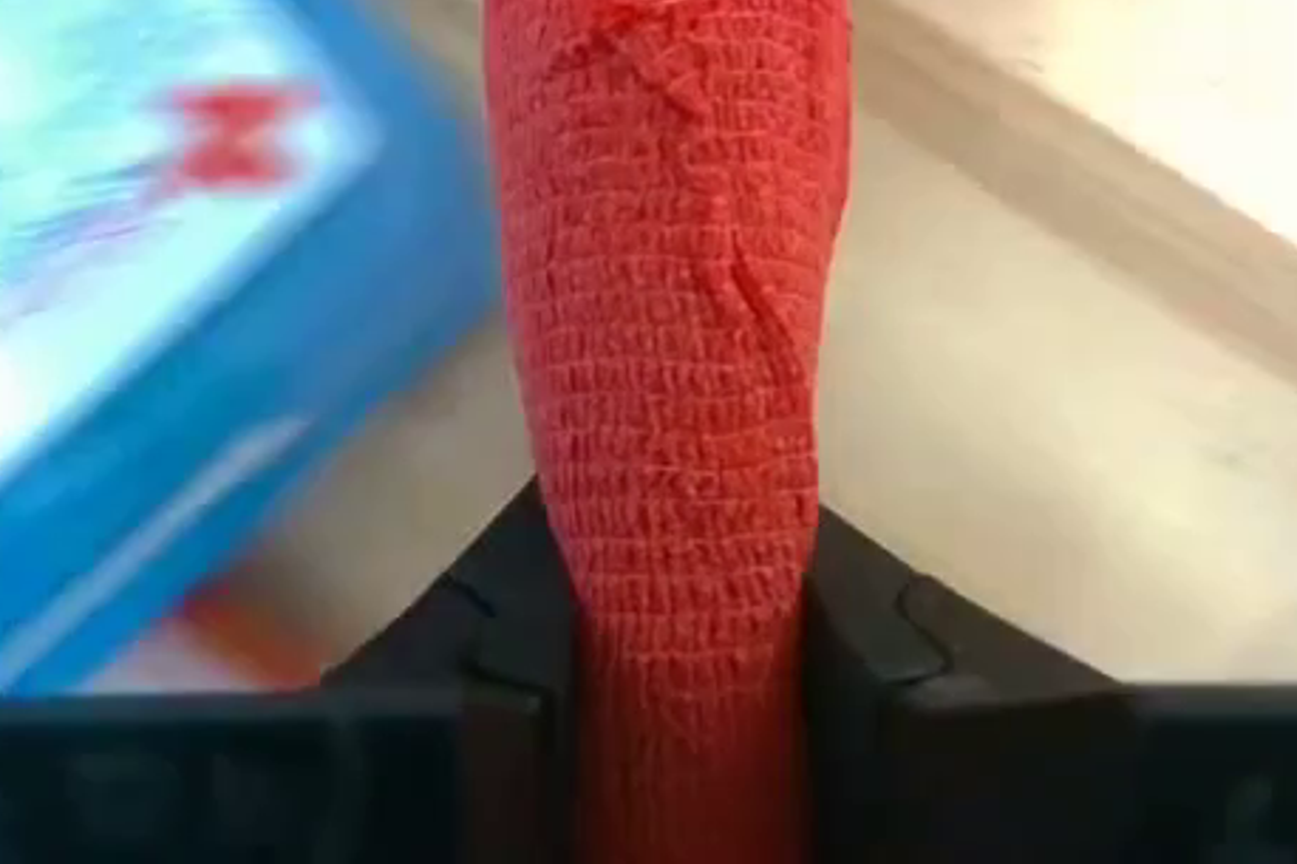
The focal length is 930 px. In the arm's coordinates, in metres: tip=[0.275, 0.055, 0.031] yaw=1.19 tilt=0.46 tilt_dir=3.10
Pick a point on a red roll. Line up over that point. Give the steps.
Red roll: at (664, 273)
Going straight down, the gripper lands at: (677, 515)
Error right in the picture ≈ 0.001 m
Error up in the picture ≈ 0.023 m
Picture right, in the arm's axes = (cos(yaw), sin(yaw)) = (cos(1.19), sin(1.19)) = (0.372, 0.928)
Picture up, in the arm's axes = (-sin(yaw), cos(yaw)) = (-0.928, 0.372)
Move = error right * picture right + error up * picture up = 0.001 * (0.372, 0.928) + 0.023 * (-0.928, 0.372) = (-0.021, 0.009) m
New position = tip + move = (0.275, 0.055) + (-0.021, 0.009) = (0.254, 0.064) m
Distance to move = sqrt((-0.021)^2 + 0.009^2) = 0.023 m
Lined up already (within 0.02 m)? 0.023 >= 0.02, so no
